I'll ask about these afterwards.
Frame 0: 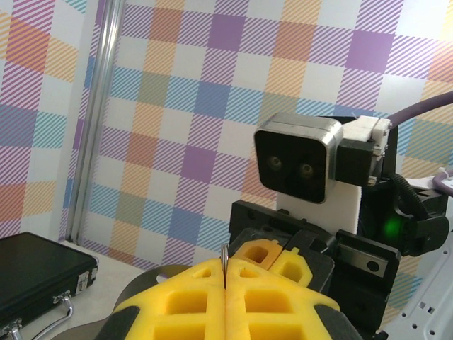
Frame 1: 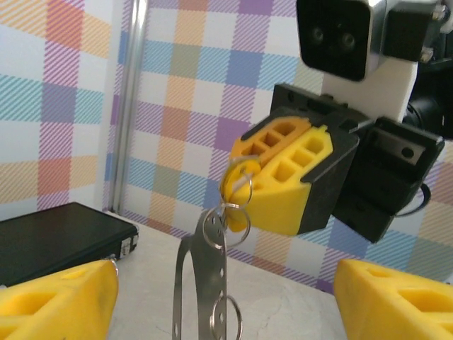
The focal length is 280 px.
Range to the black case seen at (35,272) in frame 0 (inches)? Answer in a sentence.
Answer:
The black case seen at (35,272) in frame 0 lies at roughly 19.1 inches from the camera.
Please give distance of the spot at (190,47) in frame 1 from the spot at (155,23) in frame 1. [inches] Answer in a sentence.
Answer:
Going straight from the spot at (190,47) in frame 1 to the spot at (155,23) in frame 1 covers 5.4 inches.
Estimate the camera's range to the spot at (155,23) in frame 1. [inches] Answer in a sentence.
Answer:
From where the picture was taken, the spot at (155,23) in frame 1 is about 31.1 inches away.
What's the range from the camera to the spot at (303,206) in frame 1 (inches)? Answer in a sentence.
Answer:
The range from the camera to the spot at (303,206) in frame 1 is 5.2 inches.
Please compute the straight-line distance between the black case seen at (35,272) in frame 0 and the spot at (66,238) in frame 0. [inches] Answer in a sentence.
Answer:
In the real scene, the black case seen at (35,272) in frame 0 and the spot at (66,238) in frame 0 are separated by 14.7 inches, point to point.
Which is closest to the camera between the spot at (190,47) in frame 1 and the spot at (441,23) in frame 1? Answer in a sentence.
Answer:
In the comparison between the spot at (190,47) in frame 1 and the spot at (441,23) in frame 1, the closer to the camera is the spot at (441,23) in frame 1.
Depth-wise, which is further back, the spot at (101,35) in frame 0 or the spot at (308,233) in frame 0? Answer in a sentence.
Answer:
In terms of distance to the camera, between the spot at (101,35) in frame 0 and the spot at (308,233) in frame 0 the larger belongs to the spot at (101,35) in frame 0.
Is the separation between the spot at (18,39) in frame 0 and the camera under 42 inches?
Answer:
yes
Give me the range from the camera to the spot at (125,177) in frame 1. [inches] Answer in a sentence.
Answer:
In camera coordinates, the spot at (125,177) in frame 1 has a depth of 34.7 inches.
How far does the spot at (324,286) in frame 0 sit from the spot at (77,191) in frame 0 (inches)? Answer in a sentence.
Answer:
The spot at (77,191) in frame 0 and the spot at (324,286) in frame 0 are 33.0 inches apart.
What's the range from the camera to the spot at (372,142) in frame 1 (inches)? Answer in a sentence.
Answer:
The distance from the camera to the spot at (372,142) in frame 1 is 6.1 inches.
